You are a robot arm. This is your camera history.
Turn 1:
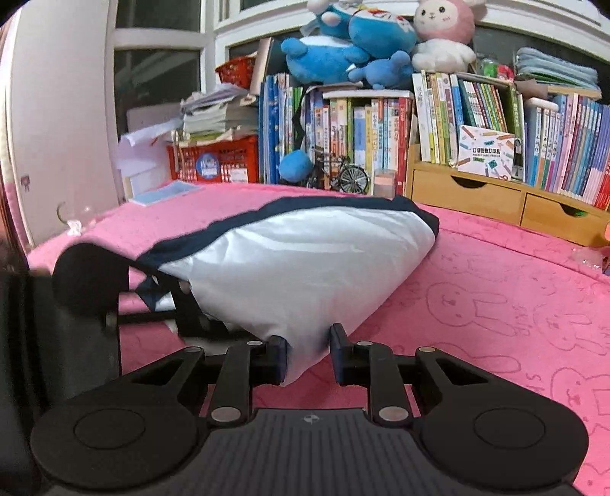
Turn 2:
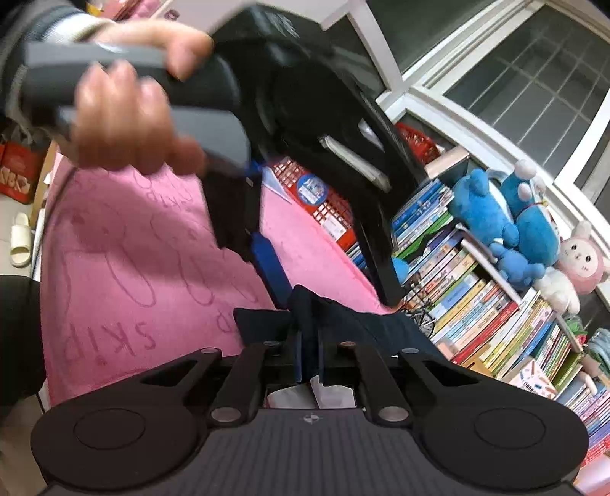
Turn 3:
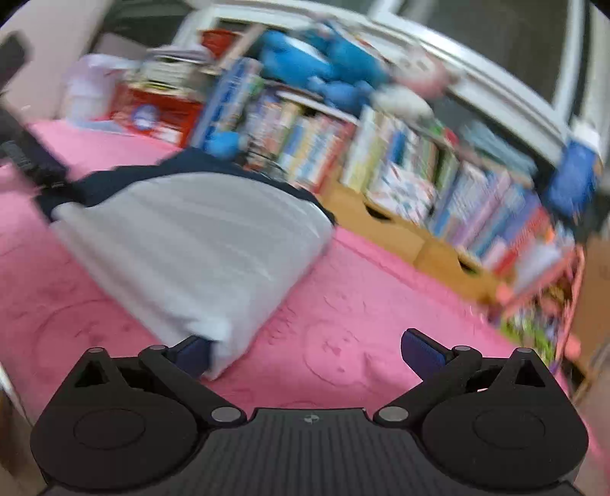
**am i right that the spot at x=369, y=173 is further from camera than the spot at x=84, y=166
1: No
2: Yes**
2: Yes

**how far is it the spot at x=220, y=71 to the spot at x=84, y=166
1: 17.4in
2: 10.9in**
1: 17.4in

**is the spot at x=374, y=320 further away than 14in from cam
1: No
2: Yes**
1: No

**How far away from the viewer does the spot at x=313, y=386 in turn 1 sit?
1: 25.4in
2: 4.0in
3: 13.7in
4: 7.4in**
4: 7.4in

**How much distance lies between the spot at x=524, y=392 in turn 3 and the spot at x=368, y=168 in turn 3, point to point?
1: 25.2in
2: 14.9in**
1: 25.2in

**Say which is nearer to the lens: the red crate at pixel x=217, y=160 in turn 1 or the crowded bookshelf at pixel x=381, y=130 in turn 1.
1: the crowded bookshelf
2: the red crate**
1: the crowded bookshelf

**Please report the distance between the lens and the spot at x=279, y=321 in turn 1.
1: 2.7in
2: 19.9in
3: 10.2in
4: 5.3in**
4: 5.3in

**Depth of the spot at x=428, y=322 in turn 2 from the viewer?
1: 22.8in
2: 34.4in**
1: 22.8in

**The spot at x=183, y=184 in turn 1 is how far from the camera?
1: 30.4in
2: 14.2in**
1: 30.4in

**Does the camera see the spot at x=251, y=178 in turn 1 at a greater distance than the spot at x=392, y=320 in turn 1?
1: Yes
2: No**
1: Yes

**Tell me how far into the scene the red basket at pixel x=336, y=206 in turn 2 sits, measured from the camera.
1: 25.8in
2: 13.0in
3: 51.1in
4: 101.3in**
1: 25.8in

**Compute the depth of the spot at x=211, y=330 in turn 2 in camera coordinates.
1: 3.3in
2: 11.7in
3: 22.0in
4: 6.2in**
4: 6.2in

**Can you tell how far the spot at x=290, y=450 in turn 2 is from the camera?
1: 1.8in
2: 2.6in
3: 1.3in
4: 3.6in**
1: 1.8in

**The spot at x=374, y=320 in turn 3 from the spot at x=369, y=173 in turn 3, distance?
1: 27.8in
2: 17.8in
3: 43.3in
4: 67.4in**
2: 17.8in

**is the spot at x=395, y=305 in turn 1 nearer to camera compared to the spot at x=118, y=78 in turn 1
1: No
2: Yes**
2: Yes

